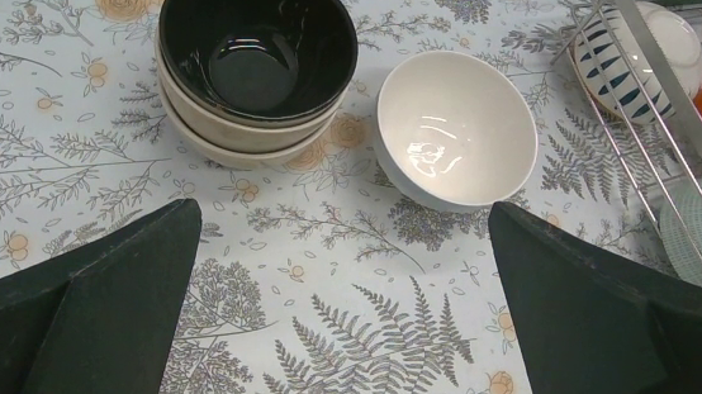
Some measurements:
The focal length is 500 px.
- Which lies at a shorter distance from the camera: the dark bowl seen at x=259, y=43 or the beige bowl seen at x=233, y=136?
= beige bowl
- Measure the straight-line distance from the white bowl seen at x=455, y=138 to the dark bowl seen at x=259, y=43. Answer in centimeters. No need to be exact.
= 16
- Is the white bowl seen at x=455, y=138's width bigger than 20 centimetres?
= no
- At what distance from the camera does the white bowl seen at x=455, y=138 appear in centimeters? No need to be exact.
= 38
